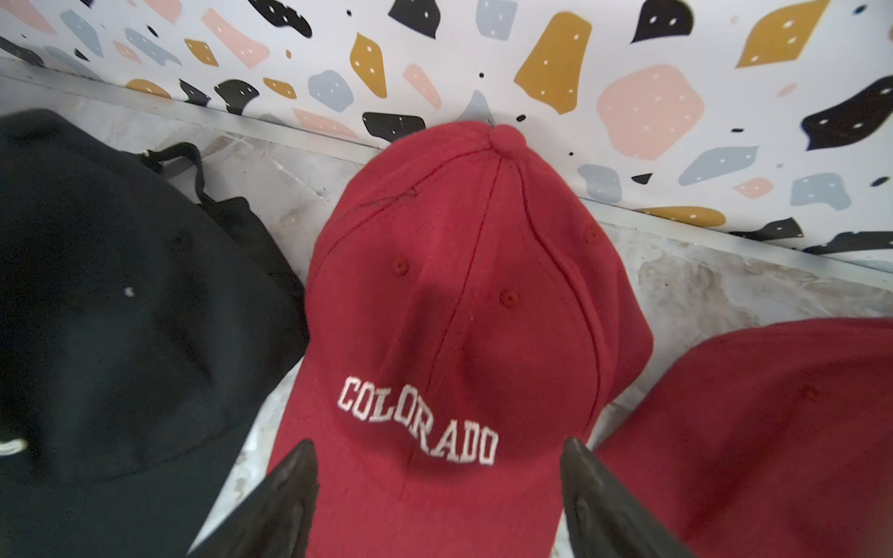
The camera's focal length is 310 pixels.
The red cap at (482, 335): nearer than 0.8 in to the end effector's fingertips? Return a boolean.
False
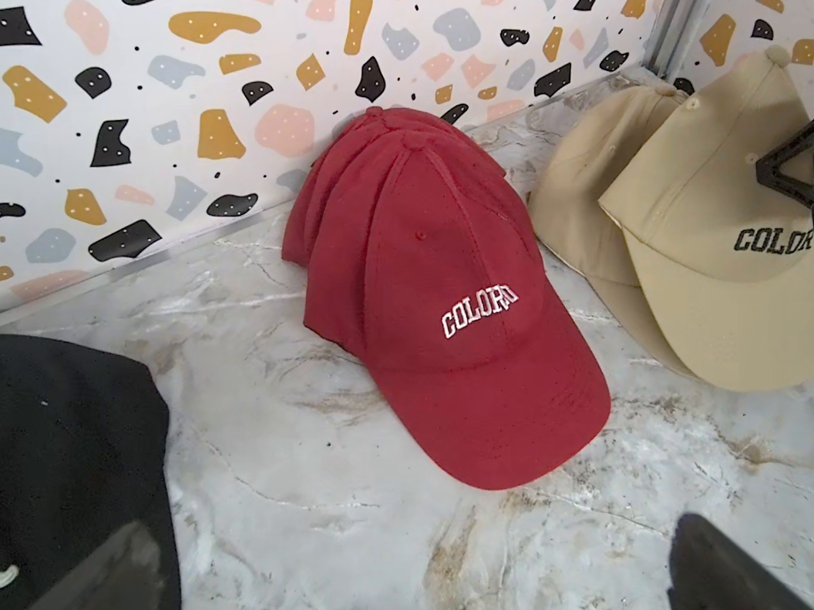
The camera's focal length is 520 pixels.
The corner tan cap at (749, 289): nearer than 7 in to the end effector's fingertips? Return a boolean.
False
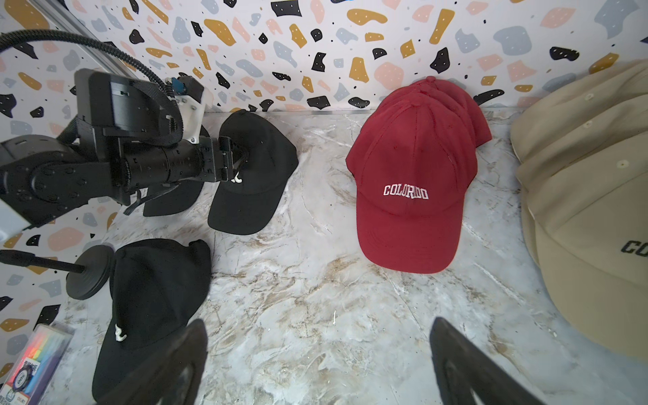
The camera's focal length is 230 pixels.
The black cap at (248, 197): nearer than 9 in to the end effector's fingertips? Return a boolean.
False
